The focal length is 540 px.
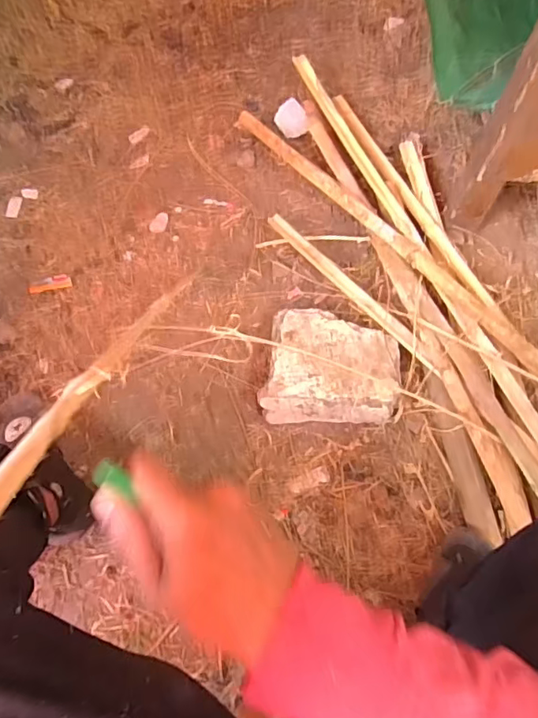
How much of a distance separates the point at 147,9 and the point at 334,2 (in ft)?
1.479

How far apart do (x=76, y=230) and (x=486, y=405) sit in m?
0.794

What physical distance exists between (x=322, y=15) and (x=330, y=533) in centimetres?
117.7

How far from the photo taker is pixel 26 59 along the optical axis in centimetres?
119.9

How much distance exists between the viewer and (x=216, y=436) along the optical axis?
846 mm

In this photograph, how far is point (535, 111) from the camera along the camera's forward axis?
0.724 metres

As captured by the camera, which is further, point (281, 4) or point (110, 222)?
point (281, 4)

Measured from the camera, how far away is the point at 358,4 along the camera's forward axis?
1275mm

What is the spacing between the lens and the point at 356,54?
121.0cm

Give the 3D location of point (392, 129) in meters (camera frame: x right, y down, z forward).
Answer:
(0.253, -0.471, 1.098)

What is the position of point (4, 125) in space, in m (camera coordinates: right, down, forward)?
(-0.557, -0.492, 1.127)

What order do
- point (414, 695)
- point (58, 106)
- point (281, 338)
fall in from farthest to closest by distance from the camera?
point (58, 106) > point (281, 338) > point (414, 695)

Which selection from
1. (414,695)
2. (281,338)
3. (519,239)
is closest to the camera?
(414,695)

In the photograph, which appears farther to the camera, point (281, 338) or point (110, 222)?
point (110, 222)

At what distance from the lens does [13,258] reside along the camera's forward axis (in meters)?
1.009

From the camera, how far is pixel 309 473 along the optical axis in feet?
2.663

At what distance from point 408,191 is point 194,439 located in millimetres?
579

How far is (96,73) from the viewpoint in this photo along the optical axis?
119.5 centimetres

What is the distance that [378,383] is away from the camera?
30.43 inches

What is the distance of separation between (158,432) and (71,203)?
0.516m

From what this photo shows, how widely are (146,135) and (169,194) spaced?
0.554ft

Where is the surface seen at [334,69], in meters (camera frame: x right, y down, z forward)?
(0.145, -0.646, 1.194)

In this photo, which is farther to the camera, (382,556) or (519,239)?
(519,239)
